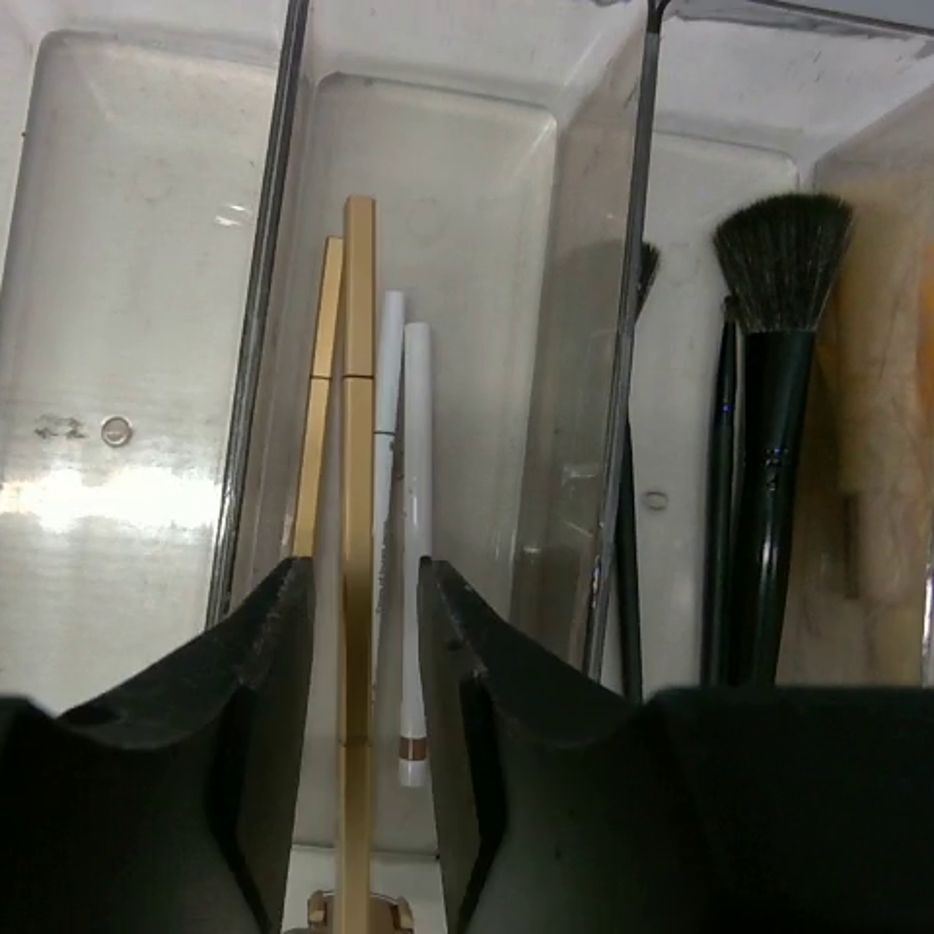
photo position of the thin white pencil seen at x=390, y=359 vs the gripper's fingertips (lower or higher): higher
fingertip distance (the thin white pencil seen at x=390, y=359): 8.9 centimeters
